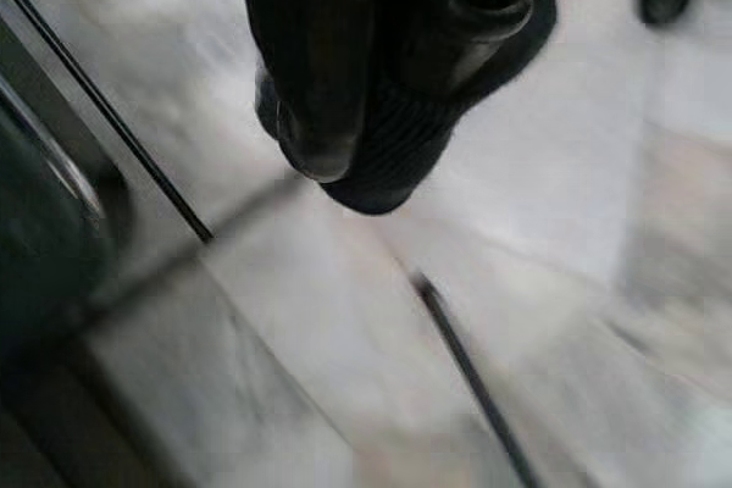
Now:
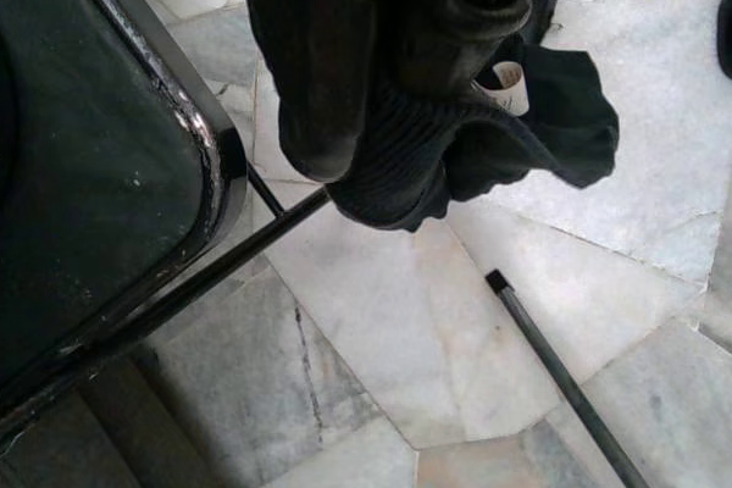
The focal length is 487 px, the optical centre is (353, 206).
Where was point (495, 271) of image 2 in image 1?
[420, 275]
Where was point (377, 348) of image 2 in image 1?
[310, 349]
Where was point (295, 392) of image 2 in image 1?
[233, 391]
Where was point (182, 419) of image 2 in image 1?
[125, 421]
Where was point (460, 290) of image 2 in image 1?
[387, 294]
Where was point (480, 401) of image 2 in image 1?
[408, 397]
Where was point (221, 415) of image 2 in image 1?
[163, 416]
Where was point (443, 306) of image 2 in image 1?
[372, 309]
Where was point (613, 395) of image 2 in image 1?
[530, 389]
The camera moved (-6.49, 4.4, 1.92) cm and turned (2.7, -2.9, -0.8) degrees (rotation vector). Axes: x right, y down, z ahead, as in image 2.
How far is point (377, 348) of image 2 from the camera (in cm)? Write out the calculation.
In image 1: (310, 349)
Lens distortion: small
With the camera's turn undone = (310, 349) rotated by (-2.7, 2.9, 0.8) degrees = (332, 373)
Parallax in x = 332 - 377 = -45 px
Pixels from centre = 332 - 353 = -21 px
Depth = (focal length × move right - pixels from centre × move ahead) / parallax = (487 × (-6.49) - (-21) × 1.92) / (-45) = (-3160.63 - (-40.32)) / (-45) = -3120.31 / (-45) = 69.3 cm
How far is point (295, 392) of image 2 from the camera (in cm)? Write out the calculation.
In image 1: (233, 391)
Lens distortion: small
With the camera's turn undone = (233, 391) rotated by (-2.7, 2.9, 0.8) degrees = (254, 414)
Parallax in x = 254 - 295 = -41 px
Pixels from centre = 254 - 353 = -99 px
Depth = (focal length × move right - pixels from centre × move ahead) / parallax = (487 × (-6.49) - (-99) × 1.92) / (-41) = (-3160.63 - (-190.08)) / (-41) = -2970.55 / (-41) = 72.5 cm
